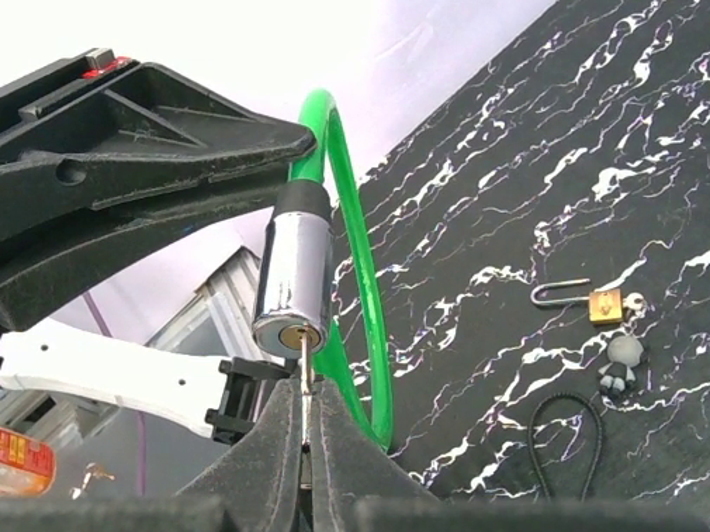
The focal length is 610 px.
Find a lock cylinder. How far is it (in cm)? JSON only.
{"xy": [291, 310], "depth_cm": 15.8}
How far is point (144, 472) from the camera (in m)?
0.76
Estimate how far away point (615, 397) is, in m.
0.50
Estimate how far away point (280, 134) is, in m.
0.21
